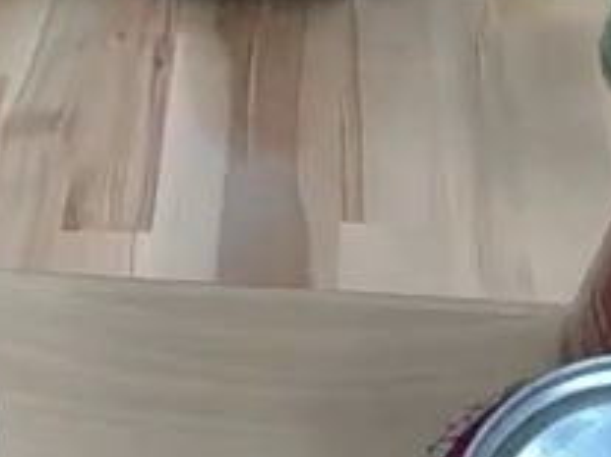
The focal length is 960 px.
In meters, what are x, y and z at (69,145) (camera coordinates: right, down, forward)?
(-0.119, -0.042, 0.477)

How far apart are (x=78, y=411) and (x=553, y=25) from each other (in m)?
0.374

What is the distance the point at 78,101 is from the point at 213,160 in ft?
0.270

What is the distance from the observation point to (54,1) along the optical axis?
532 mm

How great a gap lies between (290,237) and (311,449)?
0.214 meters

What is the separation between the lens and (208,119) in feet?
1.595

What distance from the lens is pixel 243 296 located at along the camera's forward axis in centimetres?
26.6

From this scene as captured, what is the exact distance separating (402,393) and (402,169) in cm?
23.3

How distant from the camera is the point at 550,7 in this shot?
0.532 m

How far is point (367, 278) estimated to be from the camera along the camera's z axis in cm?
43.7

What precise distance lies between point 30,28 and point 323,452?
360mm

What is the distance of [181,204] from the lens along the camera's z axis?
18.01 inches

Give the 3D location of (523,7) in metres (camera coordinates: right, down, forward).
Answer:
(0.119, -0.122, 0.532)

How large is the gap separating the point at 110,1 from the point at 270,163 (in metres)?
0.145

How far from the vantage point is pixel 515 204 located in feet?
1.510

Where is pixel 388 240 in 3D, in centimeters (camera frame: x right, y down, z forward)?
(3.8, 0.5, 44.9)

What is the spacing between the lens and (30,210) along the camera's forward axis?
0.455 m

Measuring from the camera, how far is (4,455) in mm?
239
